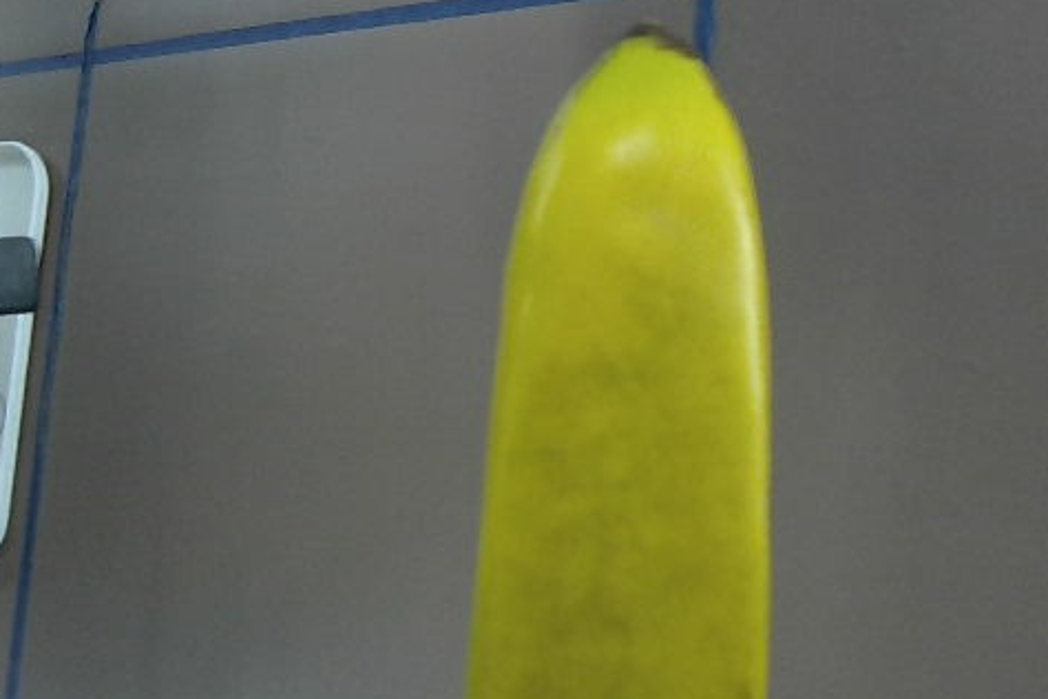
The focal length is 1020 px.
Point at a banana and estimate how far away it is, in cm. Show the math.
Location: (617, 649)
Edges: (490, 409), (769, 422)
Apparent span = sqrt((769 - 490)**2 + (422 - 409)**2) = 279 px
True span ~ 3.5 cm
Depth = focal length * true span / apparent span = 1020 * 3.5 / 279 = 12.8 cm
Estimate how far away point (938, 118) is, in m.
0.391
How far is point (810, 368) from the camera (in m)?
0.401
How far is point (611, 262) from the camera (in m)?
0.126
